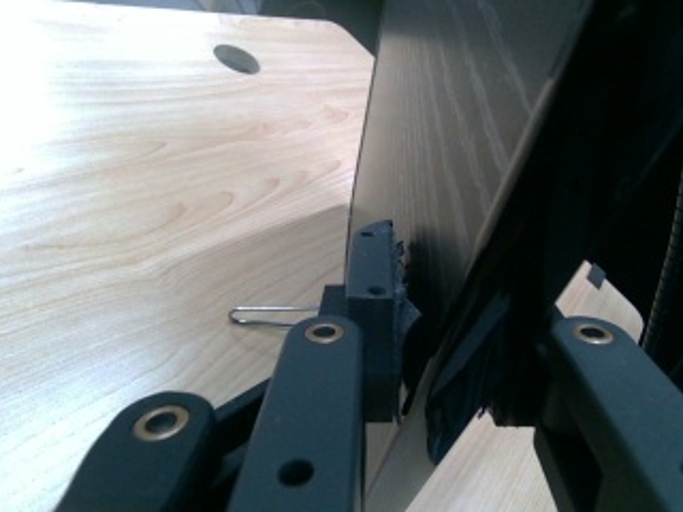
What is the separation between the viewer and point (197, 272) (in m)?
0.31

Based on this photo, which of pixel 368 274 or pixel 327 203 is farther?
pixel 327 203

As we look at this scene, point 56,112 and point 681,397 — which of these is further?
point 56,112

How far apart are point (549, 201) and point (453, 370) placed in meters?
0.04

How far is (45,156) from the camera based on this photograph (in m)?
0.31

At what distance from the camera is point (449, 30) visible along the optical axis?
0.10 m

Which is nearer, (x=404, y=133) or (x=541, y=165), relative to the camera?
(x=541, y=165)

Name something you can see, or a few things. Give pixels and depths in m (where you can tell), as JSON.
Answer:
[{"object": "small metal wire clip", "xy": [259, 314]}, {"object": "table", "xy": [122, 193], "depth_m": 0.322}]

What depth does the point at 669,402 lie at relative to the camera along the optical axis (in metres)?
0.06

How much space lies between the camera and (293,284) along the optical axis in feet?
1.10

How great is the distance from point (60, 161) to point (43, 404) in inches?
6.55

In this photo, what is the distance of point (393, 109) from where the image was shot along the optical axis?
19.6 cm

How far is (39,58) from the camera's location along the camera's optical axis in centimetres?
36.9

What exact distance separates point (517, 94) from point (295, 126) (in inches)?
16.74

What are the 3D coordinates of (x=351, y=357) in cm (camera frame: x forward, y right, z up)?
(7.0, 0.2, -1.5)

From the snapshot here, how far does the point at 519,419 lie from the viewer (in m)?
0.08

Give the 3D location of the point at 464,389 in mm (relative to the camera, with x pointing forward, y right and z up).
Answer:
(83, 23, -24)

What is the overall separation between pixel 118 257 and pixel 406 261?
0.743ft
